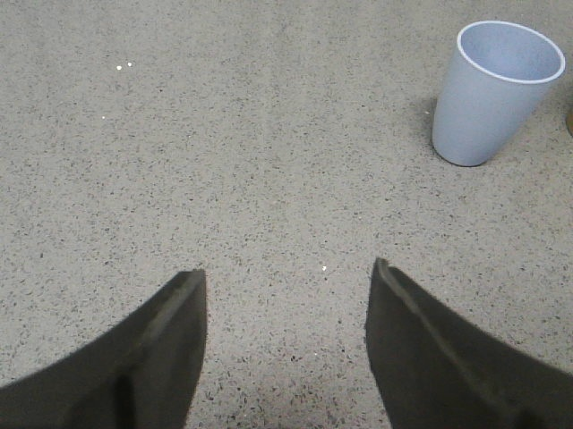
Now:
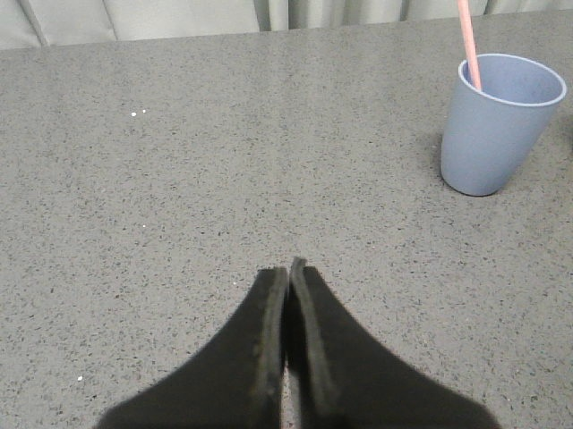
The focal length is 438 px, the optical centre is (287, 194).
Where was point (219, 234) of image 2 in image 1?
[208, 201]
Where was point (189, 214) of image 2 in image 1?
[177, 179]
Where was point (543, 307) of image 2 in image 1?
[519, 281]
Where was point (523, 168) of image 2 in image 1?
[514, 138]
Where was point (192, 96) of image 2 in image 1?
[179, 49]
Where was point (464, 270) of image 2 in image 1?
[446, 242]
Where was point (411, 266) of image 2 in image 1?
[395, 238]
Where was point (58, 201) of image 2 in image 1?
[44, 162]
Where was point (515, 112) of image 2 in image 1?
[510, 88]
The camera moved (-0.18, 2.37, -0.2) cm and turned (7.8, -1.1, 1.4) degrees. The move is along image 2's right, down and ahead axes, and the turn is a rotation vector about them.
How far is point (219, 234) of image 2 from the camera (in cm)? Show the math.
In image 1: (208, 201)
Lens distortion: small
Corrected for the turn = (208, 201) rotated by (-7.8, 1.1, -1.4) degrees = (217, 263)
Shift in y = 263 - 234 = 29 px
Pixels from centre = 263 - 194 = 69 px
Depth = (focal length · move down - pixels from centre · move ahead) / shift = (438 · 2.37 - 69 · (-0.2)) / 29 = (1038.06 - (-13.8)) / 29 = 1051.86 / 29 = 36.3 cm
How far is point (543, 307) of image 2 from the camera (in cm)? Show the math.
In image 1: (519, 281)
Lens distortion: small
Corrected for the turn = (519, 281) rotated by (-7.8, 1.1, -1.4) degrees = (542, 340)
Shift in y = 340 - 307 = 33 px
Pixels from centre = 340 - 194 = 146 px
Depth = (focal length · move down - pixels from centre · move ahead) / shift = (438 · 2.37 - 146 · (-0.2)) / 33 = (1038.06 - (-29.2)) / 33 = 1067.26 / 33 = 32.3 cm
